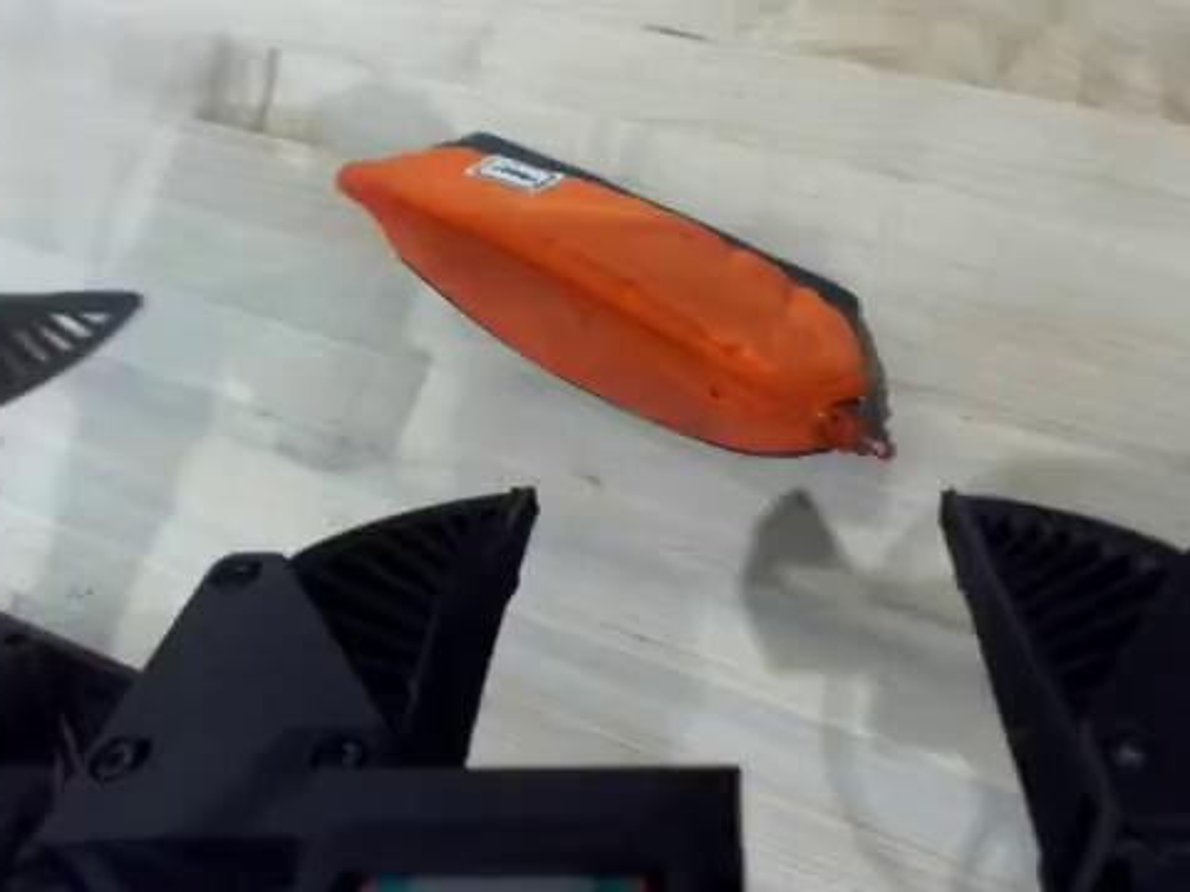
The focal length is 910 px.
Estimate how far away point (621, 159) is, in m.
0.43
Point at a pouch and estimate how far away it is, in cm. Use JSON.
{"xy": [623, 296], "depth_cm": 32.9}
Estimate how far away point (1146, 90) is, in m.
0.37
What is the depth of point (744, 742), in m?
0.40
